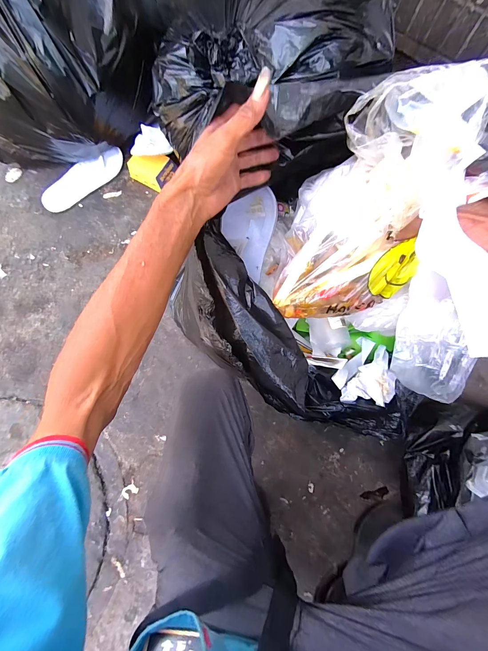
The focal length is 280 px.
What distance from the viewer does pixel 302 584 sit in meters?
0.608

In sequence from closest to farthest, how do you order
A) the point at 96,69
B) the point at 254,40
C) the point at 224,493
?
1. the point at 224,493
2. the point at 254,40
3. the point at 96,69

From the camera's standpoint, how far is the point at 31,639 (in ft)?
0.515

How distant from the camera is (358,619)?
0.320 meters

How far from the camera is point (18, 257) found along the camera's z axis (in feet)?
2.507

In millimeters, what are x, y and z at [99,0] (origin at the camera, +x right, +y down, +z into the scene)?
(-283, -637, 543)

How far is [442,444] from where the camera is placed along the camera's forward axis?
0.582 meters

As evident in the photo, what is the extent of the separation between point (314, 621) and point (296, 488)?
0.333 m

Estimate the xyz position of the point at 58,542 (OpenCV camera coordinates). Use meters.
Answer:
(-0.126, 0.148, 0.188)

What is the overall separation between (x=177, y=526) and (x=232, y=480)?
0.285 ft

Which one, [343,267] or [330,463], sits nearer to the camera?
[343,267]

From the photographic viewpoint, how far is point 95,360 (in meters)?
0.270

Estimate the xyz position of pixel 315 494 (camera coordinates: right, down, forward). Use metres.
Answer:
(0.168, 0.397, 0.651)

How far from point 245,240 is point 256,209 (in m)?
0.098

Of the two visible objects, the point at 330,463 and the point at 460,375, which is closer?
the point at 460,375

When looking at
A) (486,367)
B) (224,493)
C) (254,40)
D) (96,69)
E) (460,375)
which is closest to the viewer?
(460,375)

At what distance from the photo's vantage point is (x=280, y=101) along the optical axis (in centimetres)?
32.9

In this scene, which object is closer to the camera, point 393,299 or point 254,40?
point 393,299

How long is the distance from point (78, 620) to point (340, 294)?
13.75 inches

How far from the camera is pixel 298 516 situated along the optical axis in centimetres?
64.3

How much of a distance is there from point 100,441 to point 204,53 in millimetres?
831

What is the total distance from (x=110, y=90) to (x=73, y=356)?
67.0 centimetres

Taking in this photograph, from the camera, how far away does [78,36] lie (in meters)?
0.542
